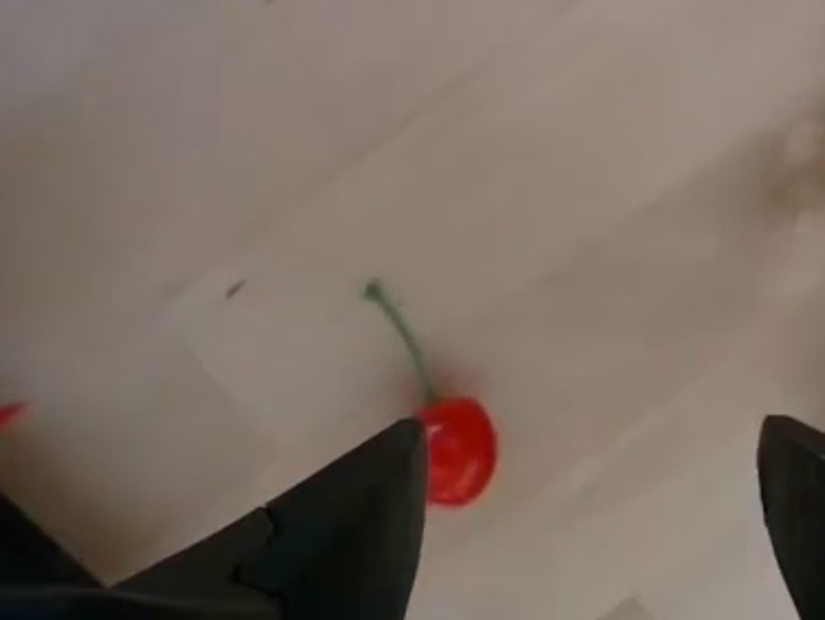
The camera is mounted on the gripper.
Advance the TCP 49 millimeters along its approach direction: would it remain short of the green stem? Yes
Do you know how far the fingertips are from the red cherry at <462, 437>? 63 millimeters
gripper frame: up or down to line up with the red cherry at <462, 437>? Down
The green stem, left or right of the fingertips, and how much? 42 millimeters left
